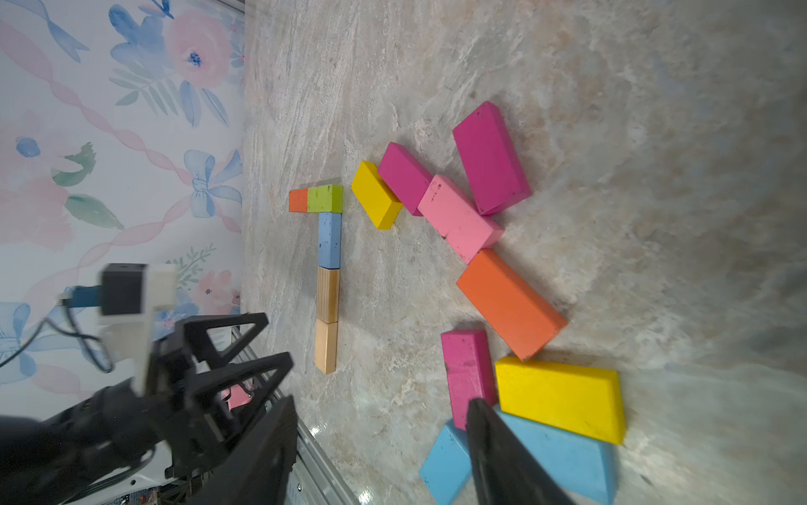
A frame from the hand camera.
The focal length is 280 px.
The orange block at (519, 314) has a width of 1.2 inches.
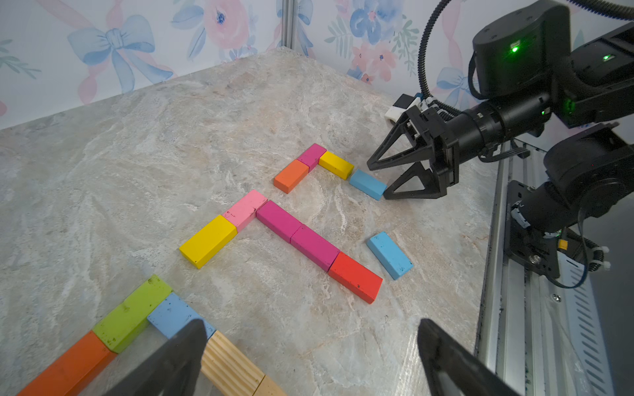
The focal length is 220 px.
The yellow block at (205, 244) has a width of 1.3 inches.
